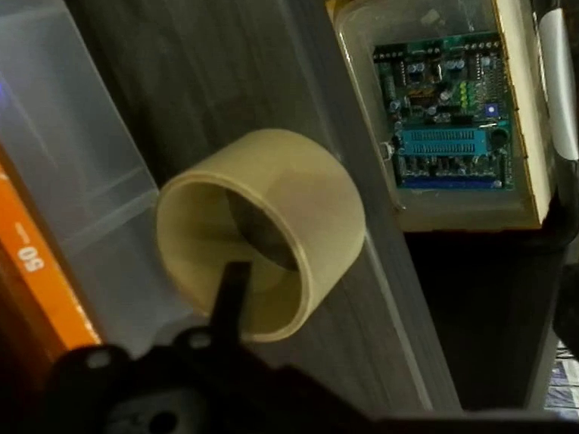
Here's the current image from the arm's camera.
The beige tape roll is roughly 2.3 in across.
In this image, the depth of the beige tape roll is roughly 6.4 in.
